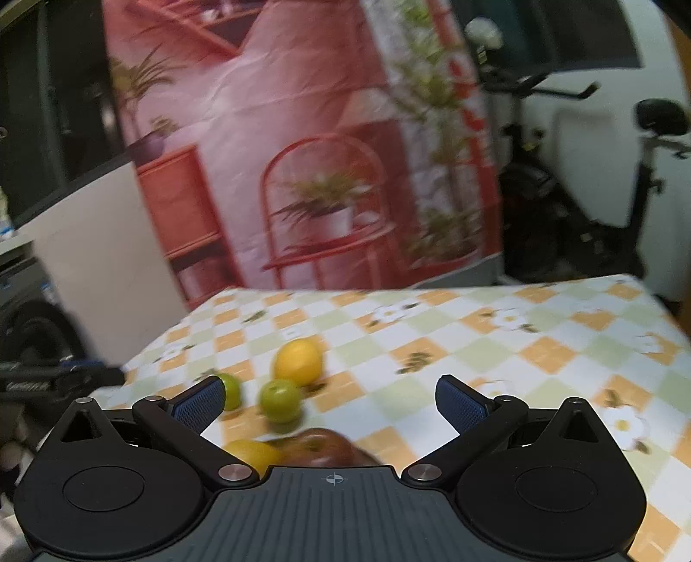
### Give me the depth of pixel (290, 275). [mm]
1030 mm

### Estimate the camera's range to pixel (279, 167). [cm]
89 cm

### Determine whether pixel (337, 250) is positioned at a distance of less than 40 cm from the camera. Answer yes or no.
no

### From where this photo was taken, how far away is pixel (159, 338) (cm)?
61 cm

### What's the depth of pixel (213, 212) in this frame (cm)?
88 cm

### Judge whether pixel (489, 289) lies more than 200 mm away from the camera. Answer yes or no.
yes

